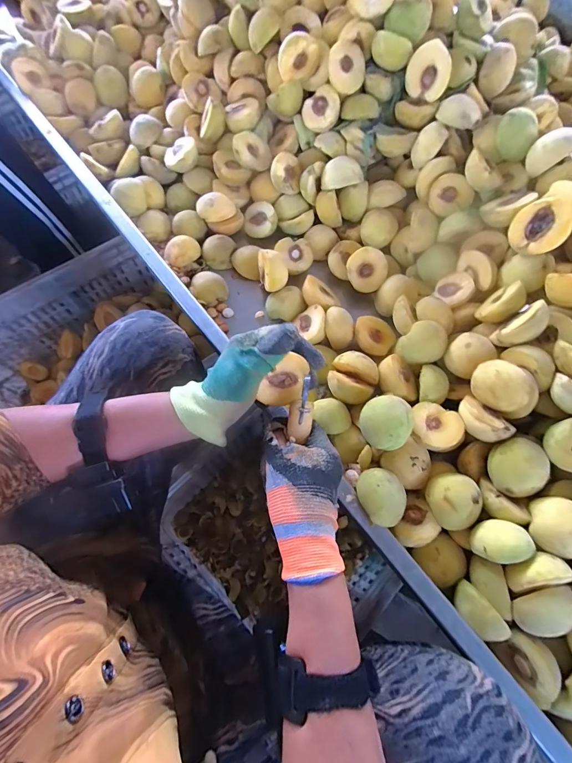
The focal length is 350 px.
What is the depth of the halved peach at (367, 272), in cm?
53.8
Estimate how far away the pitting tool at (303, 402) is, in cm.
33.7
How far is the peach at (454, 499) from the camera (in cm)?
39.1
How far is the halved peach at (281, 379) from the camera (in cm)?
36.2
